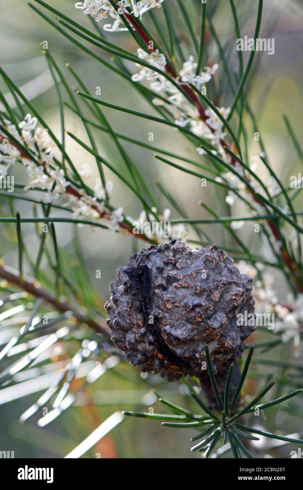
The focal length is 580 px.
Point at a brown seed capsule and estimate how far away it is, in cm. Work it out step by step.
Position in the image: (178, 308)
Edges: (108, 314), (252, 304)
Span in pixels = √((252 − 108)² + (314 − 304)²) = 144 px
True span ≈ 2.4 cm
Distance = focal length × true span / span in pixels = 580 × 2.4 / 144 = 9.7 cm
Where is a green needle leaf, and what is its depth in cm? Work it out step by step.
Position in the image: (213, 378)
Edges: (205, 344), (221, 410)
Span in pixels = √((221 − 205)² + (410 − 344)²) = 68 px
True span ≈ 1.1 cm
Distance = focal length × true span / span in pixels = 580 × 1.1 / 68 = 9.4 cm
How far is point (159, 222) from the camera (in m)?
0.120
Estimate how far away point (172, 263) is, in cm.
9.7
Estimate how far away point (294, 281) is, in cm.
14.0
